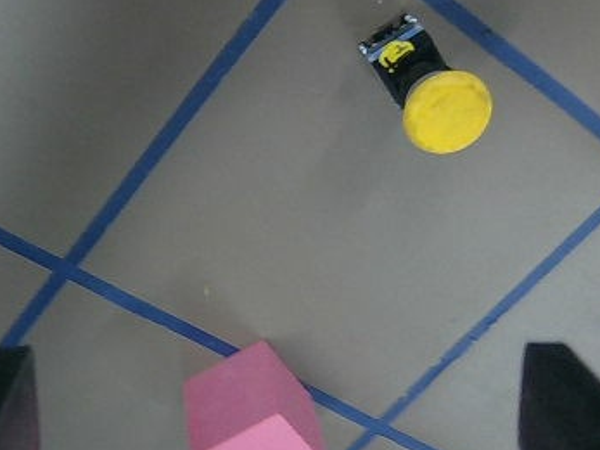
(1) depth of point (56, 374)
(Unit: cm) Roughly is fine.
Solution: 48
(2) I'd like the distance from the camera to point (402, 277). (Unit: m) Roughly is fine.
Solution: 0.49
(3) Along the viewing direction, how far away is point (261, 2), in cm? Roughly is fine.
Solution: 38
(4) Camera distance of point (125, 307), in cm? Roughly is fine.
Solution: 46
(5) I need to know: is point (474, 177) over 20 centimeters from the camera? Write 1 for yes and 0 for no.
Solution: 1
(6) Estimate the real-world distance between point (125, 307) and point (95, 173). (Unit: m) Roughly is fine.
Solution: 0.09
